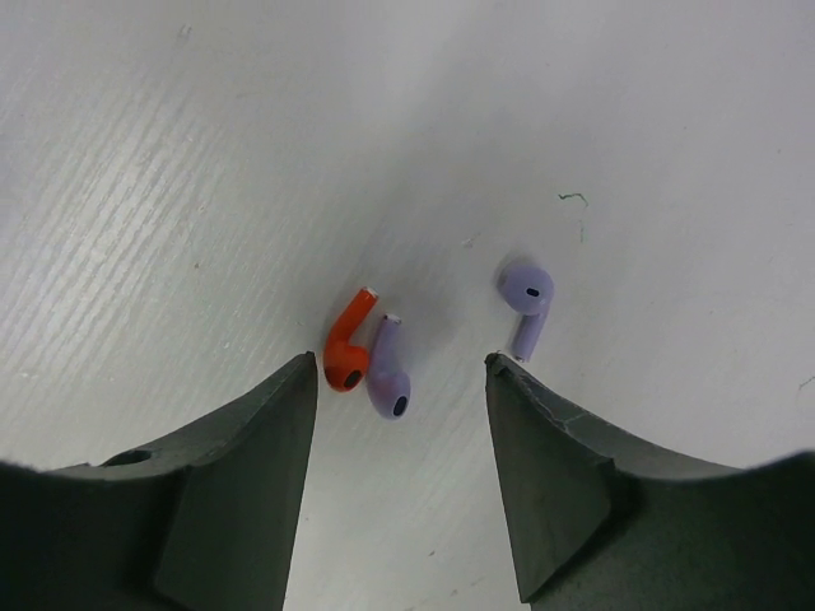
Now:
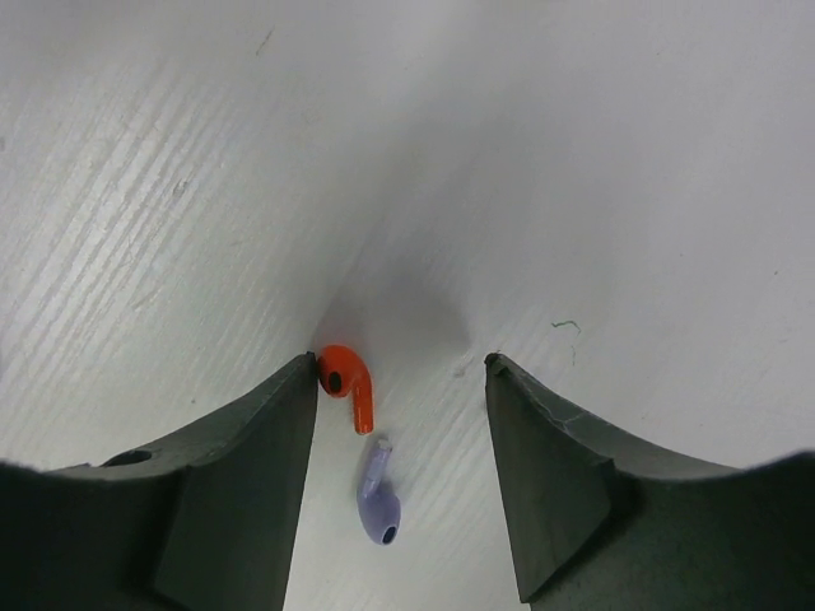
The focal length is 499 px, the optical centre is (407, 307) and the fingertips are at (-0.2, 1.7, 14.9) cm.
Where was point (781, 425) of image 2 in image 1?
[788, 316]
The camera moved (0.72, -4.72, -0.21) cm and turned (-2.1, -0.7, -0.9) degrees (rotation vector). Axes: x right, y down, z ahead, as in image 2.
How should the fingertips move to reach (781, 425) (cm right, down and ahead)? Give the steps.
Match in image 1: (788, 316)
Lens distortion: small
With the camera's turn undone = (788, 316) rotated by (2.1, 0.7, 0.9) degrees = (798, 304)
Shift in y = 304 - 425 = -121 px
Pixels from centre = 304 - 307 = -3 px
Depth = (focal length * move down - pixels from centre * move ahead) / shift = (499 * (-4.72) - (-3) * (-0.21)) / (-121) = (-2355.28 - 0.63) / (-121) = -2355.91 / (-121) = 19.5 cm
Right of the camera ~ 14.8 cm
Down from the camera ~ 4.7 cm
From the fingertips = (right, down, depth) - fingertips = (14.8, 4.7, 19.5) - (-0.2, 1.7, 14.9) = (15.0, 3.0, 4.6) cm
Is that point where the fingertips would close? no
